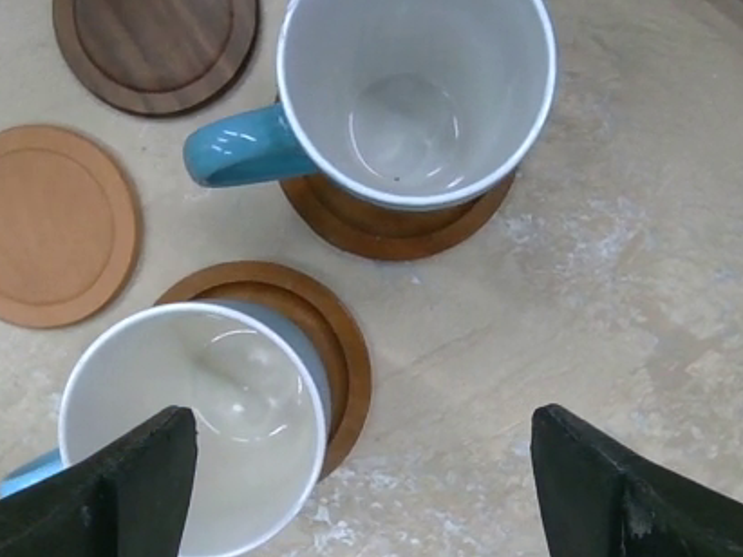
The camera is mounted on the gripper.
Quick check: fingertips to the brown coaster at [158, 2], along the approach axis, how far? 227 millimetres
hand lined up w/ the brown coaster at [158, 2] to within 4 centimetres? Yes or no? no
